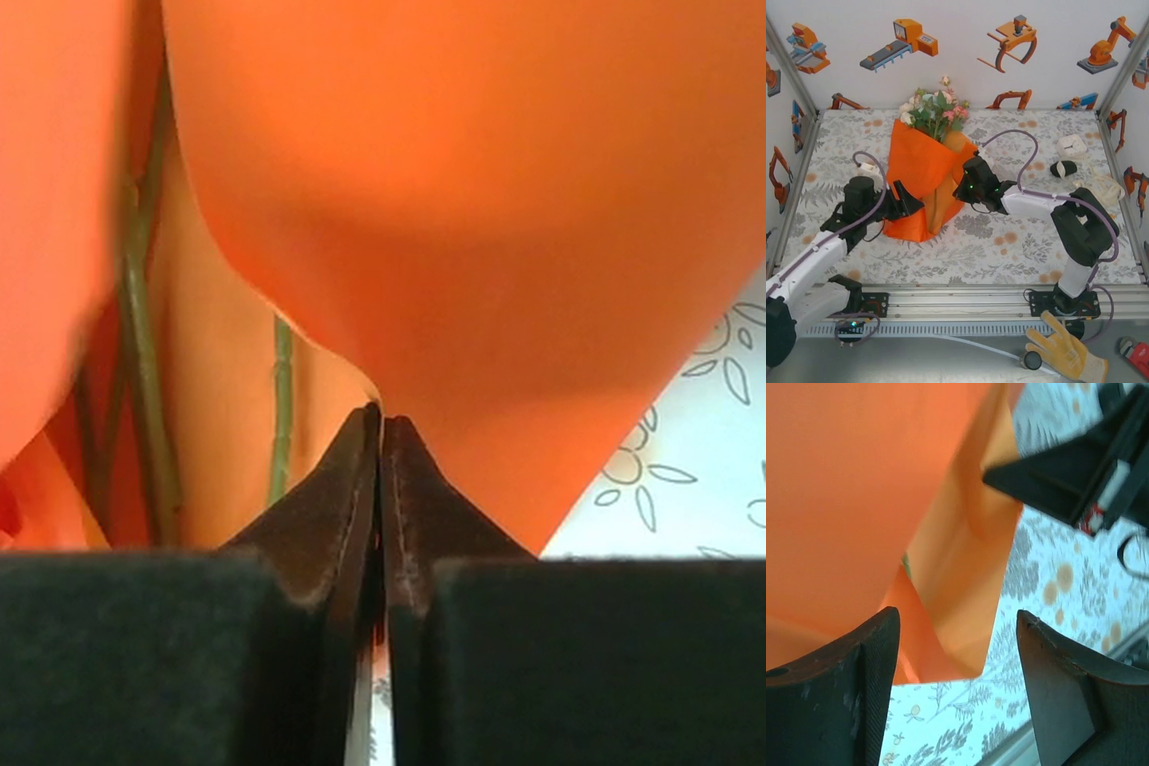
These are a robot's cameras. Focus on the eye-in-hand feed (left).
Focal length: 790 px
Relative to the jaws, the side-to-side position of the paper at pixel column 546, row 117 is 3.4 cm right.
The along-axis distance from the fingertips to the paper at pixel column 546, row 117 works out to 5.9 cm.
